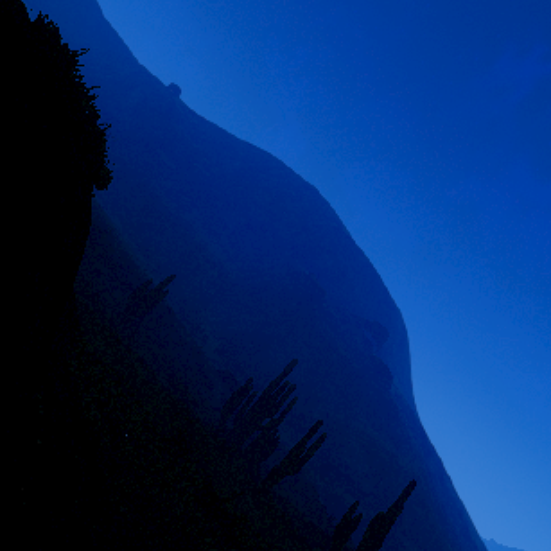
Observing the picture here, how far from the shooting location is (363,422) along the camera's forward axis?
68232mm

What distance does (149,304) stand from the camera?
114 feet

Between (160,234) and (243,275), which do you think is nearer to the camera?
(160,234)

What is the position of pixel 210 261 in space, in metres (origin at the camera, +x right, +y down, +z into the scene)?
(-8.41, -1.95, 75.83)

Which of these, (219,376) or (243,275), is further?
(243,275)

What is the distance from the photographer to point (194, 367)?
1781 inches

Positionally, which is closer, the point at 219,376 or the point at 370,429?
the point at 219,376

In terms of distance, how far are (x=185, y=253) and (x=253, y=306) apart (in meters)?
10.7

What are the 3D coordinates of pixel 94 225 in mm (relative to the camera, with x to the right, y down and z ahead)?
(-12862, -3608, 41312)

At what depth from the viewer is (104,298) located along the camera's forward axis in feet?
125

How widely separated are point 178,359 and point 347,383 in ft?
107

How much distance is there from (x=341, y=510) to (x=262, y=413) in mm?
26070

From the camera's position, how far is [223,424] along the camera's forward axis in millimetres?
32222

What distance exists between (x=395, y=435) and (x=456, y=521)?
54.5ft

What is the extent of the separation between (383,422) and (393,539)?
1770cm

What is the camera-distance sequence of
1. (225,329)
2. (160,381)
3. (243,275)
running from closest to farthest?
(160,381), (225,329), (243,275)

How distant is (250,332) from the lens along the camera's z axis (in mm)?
68176

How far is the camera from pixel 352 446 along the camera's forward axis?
6205 cm

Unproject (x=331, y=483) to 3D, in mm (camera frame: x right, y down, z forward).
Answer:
(5229, 19062, 56857)

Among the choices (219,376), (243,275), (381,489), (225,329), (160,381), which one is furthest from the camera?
(243,275)

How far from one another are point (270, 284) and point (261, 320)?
10176 mm

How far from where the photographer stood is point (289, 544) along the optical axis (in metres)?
18.5

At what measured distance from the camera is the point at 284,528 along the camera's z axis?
20452 mm
